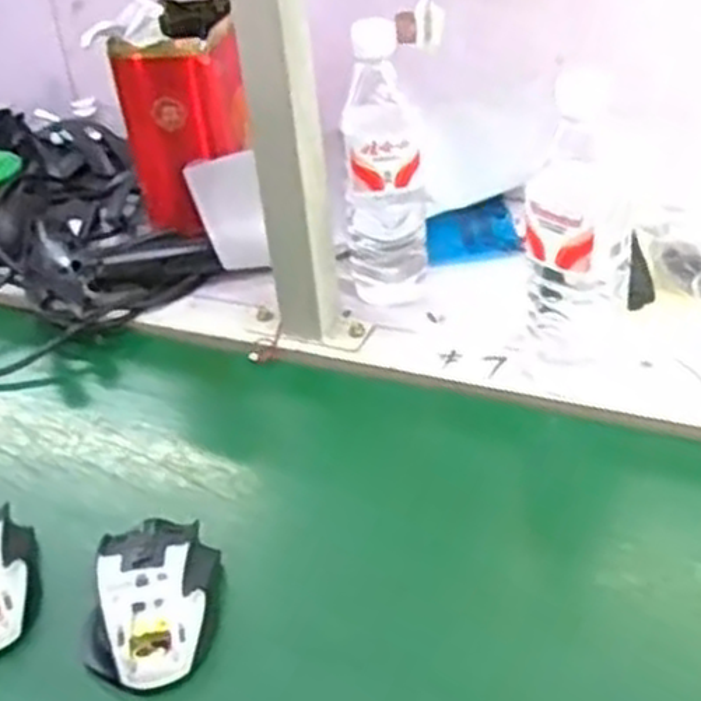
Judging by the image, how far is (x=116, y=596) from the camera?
59.8cm

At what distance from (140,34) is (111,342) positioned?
254 millimetres

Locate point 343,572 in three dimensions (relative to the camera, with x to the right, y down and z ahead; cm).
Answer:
(-0.6, 19.5, 92.7)

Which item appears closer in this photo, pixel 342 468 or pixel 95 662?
pixel 95 662

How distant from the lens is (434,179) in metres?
0.92

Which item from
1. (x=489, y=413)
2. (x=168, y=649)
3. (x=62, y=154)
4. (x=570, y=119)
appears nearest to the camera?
(x=168, y=649)

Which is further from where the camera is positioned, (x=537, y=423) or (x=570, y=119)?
(x=537, y=423)

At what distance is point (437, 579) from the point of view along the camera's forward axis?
0.91 metres

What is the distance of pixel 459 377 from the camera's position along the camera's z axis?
77.7cm

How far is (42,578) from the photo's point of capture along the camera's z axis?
0.64 metres

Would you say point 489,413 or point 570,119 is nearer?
point 570,119

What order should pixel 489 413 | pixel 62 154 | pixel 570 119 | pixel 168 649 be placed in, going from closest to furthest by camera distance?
pixel 168 649 < pixel 570 119 < pixel 489 413 < pixel 62 154

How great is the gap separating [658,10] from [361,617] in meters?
0.57

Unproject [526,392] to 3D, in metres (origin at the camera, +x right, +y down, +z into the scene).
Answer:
(0.127, 0.030, 0.757)

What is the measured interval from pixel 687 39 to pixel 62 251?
1.816 ft

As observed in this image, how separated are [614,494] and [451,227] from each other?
10.95 inches

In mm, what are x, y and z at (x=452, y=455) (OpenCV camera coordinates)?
(87, 90, 899)

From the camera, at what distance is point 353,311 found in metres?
0.86

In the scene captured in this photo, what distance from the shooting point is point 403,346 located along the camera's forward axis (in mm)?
818

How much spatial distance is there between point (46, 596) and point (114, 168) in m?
0.53

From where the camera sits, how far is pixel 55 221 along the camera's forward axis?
927 mm

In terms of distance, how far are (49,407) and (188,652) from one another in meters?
0.30

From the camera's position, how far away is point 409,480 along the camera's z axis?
0.91 meters
